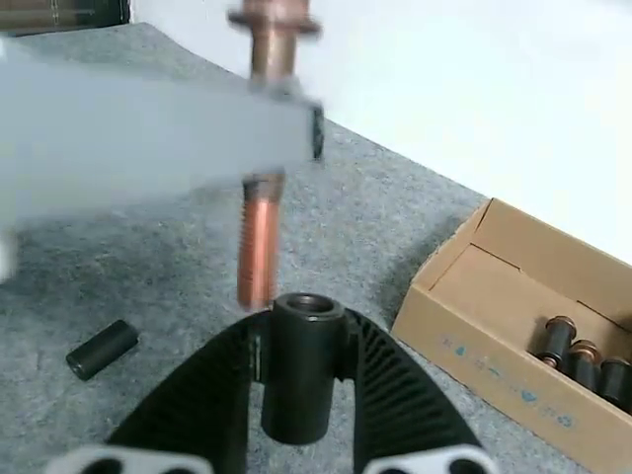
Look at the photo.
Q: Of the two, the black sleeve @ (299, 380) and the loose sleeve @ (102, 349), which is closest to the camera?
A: black sleeve
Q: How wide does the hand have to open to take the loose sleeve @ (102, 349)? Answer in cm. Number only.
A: 1.8
